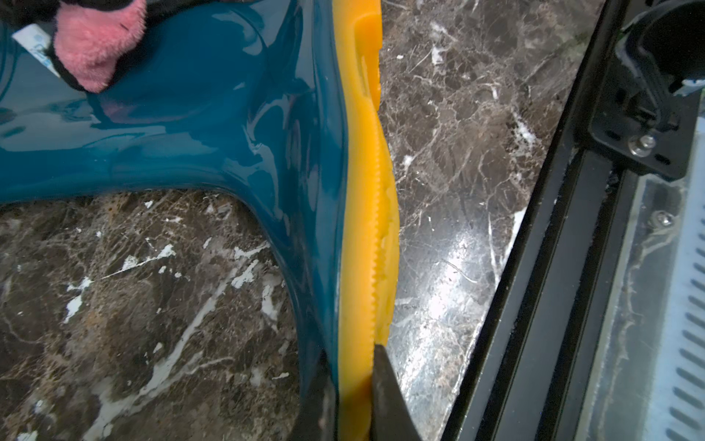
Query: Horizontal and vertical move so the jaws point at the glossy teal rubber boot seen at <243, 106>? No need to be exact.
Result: left by 7 centimetres, then up by 8 centimetres
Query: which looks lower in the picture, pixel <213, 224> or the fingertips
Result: the fingertips
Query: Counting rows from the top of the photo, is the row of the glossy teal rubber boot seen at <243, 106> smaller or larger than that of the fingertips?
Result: smaller
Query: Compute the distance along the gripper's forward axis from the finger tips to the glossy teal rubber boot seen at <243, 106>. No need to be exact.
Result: about 11 centimetres
